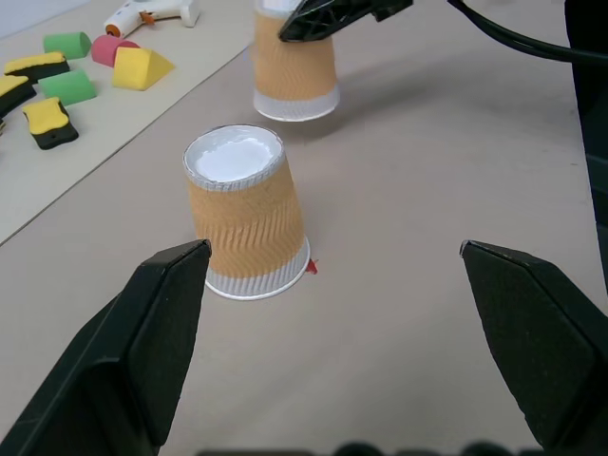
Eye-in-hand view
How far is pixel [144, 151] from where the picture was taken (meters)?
0.337
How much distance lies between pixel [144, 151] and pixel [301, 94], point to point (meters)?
0.153
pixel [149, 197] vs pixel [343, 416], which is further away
pixel [149, 197]
